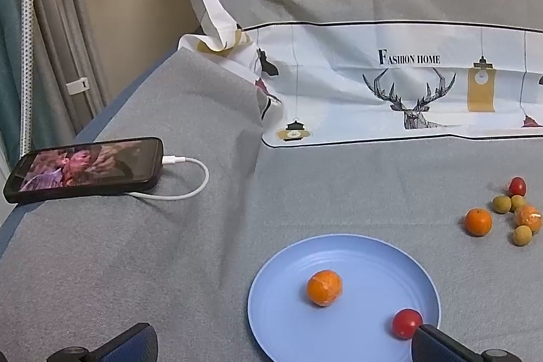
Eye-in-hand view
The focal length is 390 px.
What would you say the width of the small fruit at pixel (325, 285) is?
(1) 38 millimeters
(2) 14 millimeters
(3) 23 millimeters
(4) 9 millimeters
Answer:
(1) 38 millimeters
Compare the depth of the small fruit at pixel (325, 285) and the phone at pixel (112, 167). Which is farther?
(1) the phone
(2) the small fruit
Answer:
(2) the small fruit
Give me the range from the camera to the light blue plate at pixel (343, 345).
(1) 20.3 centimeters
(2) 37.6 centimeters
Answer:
(2) 37.6 centimeters
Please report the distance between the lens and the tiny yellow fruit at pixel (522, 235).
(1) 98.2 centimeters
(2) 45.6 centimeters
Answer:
(2) 45.6 centimeters
